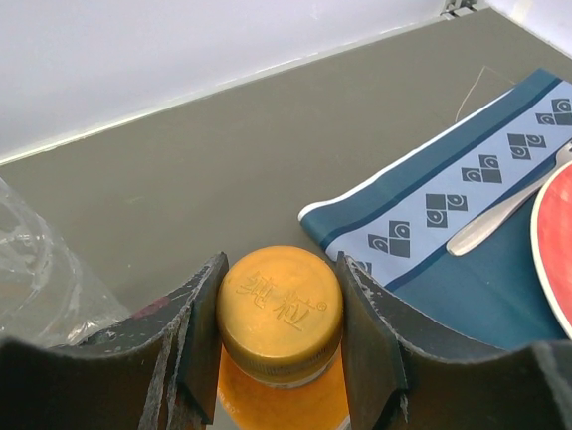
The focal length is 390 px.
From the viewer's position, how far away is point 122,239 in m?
0.288

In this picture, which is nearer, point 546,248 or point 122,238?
point 546,248

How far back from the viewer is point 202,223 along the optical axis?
294 millimetres

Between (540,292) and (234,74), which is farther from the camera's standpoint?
(234,74)

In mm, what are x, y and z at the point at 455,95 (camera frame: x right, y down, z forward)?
(163, -115, 369)

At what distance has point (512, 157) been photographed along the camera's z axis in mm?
316

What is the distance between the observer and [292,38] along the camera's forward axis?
0.459m

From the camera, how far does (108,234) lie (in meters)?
0.291

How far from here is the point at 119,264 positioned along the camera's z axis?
0.906 ft

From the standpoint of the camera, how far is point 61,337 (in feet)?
0.525

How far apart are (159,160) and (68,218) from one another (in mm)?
84

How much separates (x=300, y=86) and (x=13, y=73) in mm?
267

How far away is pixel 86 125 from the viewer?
0.427 m

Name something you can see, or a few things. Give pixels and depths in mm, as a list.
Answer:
- blue placemat [454,229]: 278 mm
- orange cap [280,309]: 108 mm
- orange bottle [275,413]: 116 mm

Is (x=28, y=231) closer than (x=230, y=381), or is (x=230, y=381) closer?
(x=230, y=381)

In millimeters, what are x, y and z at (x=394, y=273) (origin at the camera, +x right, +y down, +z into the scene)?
(70, 38, 252)

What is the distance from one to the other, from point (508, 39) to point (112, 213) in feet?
1.456

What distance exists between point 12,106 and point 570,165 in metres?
0.487
